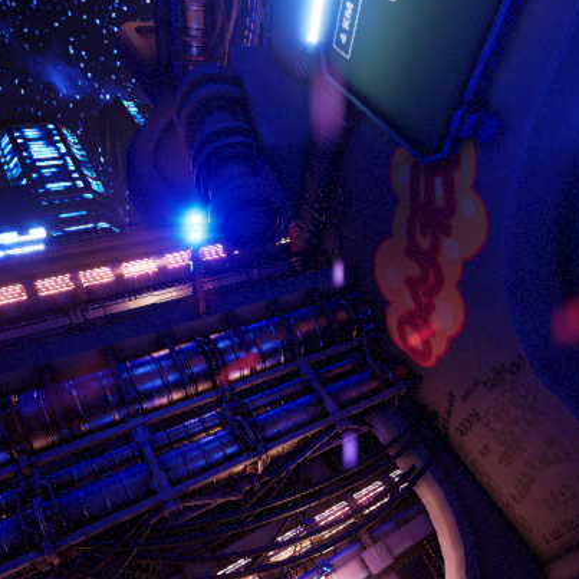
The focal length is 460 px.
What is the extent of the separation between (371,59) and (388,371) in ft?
28.9

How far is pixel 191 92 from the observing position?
18676 mm

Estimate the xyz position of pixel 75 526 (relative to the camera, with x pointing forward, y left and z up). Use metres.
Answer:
(10.49, 4.83, -5.44)

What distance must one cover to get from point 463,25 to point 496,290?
5.79 meters

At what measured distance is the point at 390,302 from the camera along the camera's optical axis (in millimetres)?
15108

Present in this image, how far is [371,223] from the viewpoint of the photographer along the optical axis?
1506cm

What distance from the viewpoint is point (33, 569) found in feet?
33.5

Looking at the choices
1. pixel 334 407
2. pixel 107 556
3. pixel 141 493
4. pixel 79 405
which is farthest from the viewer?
pixel 334 407

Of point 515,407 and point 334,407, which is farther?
point 334,407

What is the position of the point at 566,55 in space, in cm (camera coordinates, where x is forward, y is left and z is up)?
(897, -539, 447)

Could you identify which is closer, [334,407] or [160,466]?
[160,466]

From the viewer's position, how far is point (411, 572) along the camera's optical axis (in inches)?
566

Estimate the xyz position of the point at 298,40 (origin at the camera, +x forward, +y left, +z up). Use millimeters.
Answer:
(18900, -481, 9241)

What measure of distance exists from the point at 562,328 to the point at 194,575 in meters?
12.7

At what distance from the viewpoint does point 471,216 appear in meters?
11.4

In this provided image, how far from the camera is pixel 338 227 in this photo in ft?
55.1

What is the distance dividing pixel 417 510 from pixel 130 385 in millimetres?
10878

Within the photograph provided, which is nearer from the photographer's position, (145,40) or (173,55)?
(173,55)

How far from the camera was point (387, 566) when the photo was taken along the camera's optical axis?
13.8 meters

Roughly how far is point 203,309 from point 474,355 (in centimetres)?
794

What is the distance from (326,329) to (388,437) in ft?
13.2

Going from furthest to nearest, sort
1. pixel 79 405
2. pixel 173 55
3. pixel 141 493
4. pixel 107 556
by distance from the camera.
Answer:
pixel 173 55 > pixel 79 405 > pixel 141 493 > pixel 107 556

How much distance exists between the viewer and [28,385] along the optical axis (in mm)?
12592
